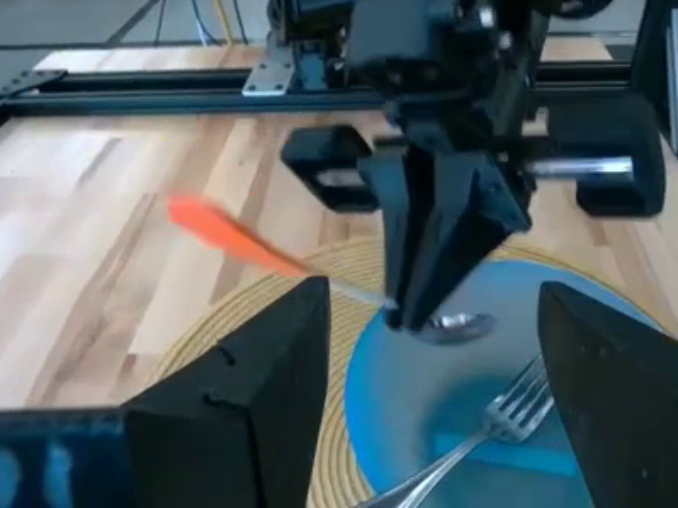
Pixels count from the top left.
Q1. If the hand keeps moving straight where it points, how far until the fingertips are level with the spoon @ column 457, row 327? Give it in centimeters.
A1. around 15.8 centimeters

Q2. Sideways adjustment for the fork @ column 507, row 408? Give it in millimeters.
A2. right by 58 millimeters

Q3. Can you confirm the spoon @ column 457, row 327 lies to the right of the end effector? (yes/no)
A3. yes

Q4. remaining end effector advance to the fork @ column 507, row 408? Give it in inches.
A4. around 6.6 inches

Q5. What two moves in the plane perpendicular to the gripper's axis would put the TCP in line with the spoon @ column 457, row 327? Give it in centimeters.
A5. right by 2.5 centimeters / down by 10.5 centimeters

